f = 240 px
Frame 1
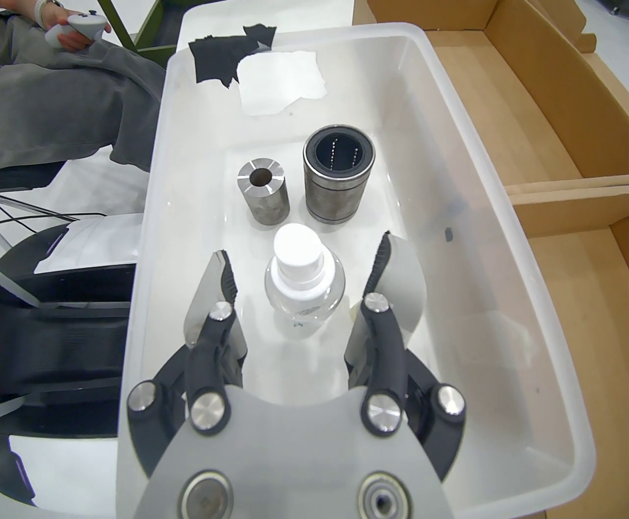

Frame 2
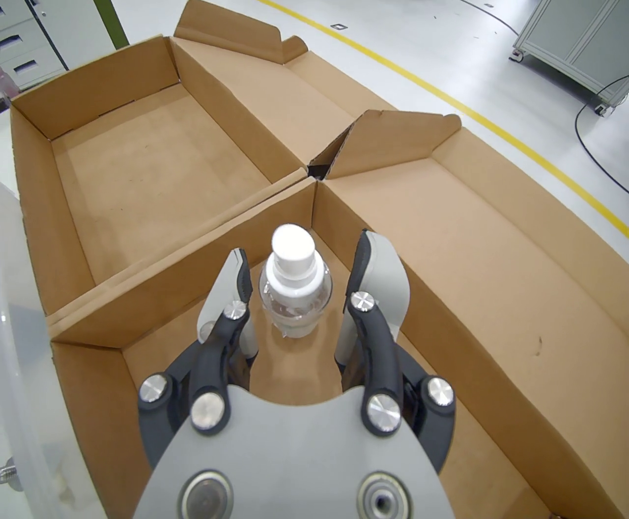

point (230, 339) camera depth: 7.8 cm.
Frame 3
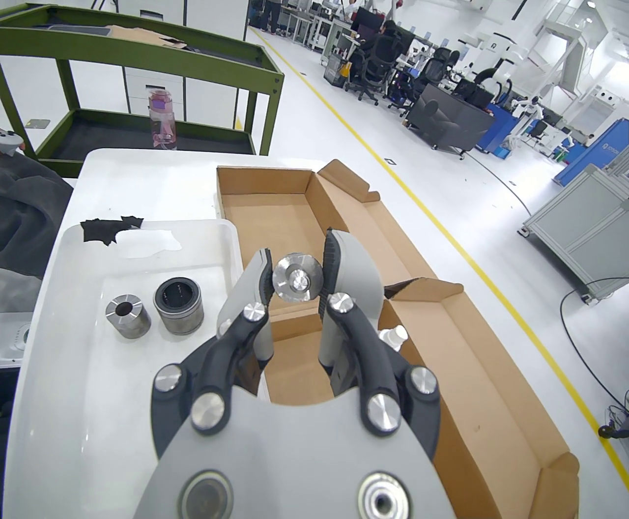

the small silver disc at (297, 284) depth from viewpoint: 11.3 cm.
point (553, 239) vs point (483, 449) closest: Point (483, 449).
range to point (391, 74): 411.4 cm.
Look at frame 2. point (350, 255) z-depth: 21.3 cm.
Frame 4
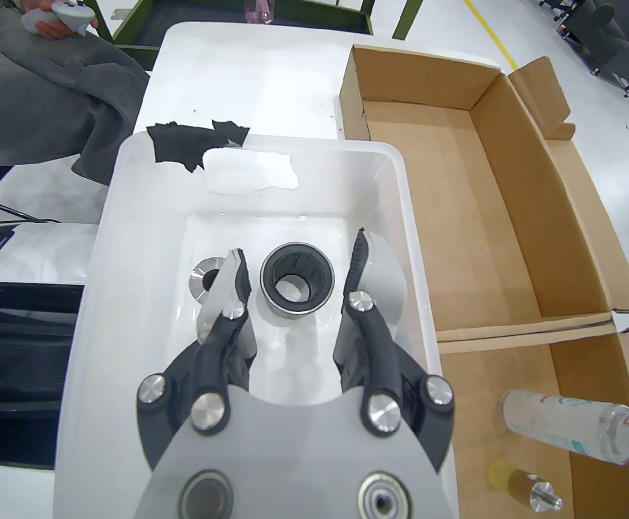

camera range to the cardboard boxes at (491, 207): 28.5 cm.
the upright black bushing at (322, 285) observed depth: 16.5 cm.
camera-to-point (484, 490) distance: 18.6 cm.
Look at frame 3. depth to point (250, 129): 99.8 cm.
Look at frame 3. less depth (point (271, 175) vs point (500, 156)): Point (271, 175).
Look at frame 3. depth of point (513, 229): 241.1 cm.
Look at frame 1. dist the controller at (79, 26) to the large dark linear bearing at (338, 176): 62.3 cm.
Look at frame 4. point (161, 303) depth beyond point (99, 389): 8.0 cm.
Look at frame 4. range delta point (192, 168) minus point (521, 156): -8.6 cm.
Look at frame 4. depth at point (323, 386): 20.6 cm.
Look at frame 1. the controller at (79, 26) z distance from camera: 38.0 cm.
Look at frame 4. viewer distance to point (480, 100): 32.0 cm.
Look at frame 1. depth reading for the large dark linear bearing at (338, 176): 15.8 cm.
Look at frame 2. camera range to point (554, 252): 24.9 cm.
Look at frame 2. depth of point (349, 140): 17.8 cm.
